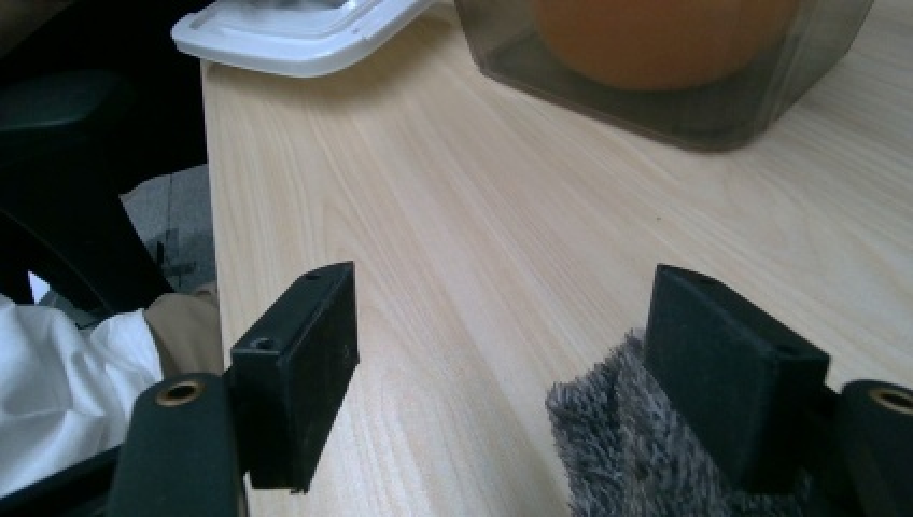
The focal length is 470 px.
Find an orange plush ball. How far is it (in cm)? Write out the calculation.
Position in the image: (655, 46)
Endpoints: (548, 45), (771, 45)
Size in the image = 771 − 548 = 223 px
Physical size ≈ 10.8 cm
Depth = focal length × physical size ÷ size in the image = 470 × 10.8 ÷ 223 = 22.8 cm
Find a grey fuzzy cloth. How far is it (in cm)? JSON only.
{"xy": [638, 464], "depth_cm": 10.4}
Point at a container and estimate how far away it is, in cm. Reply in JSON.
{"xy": [690, 70], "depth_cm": 20.7}
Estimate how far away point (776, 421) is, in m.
0.07
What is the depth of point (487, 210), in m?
0.24
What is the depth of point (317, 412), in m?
0.08
